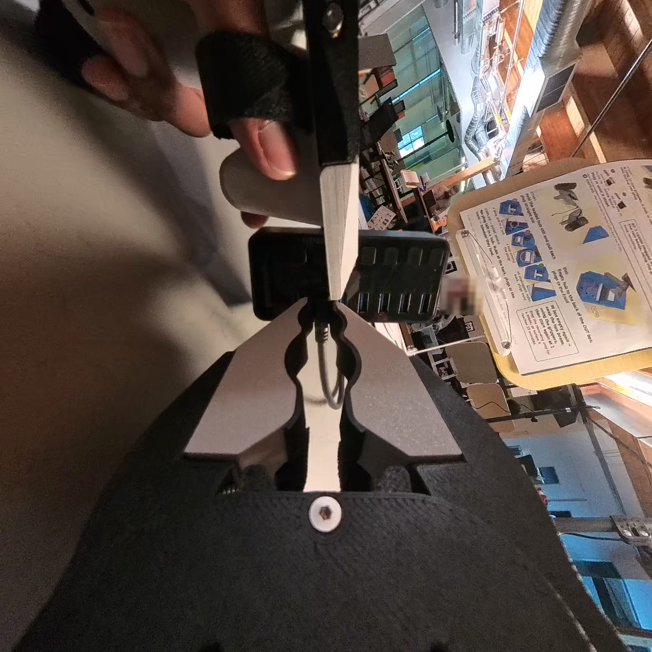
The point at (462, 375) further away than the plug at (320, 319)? yes
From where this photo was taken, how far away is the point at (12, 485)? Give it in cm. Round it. ~7 centimetres
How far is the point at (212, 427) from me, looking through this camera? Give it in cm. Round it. ~7 centimetres
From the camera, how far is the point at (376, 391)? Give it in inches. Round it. ~3 inches
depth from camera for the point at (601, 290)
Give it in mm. ~399 millimetres
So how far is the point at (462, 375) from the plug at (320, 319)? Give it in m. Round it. ~1.88 metres
